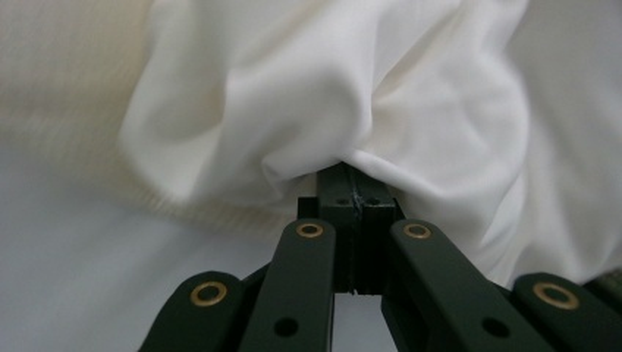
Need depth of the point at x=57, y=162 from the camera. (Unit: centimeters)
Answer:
Close to 13.6 cm.
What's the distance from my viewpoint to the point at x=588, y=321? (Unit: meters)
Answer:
About 0.052 m.
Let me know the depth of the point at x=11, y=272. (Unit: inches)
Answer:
4.6 in from the camera.
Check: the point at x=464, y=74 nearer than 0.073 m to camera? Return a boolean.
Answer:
false
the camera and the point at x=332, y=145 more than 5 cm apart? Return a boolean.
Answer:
true
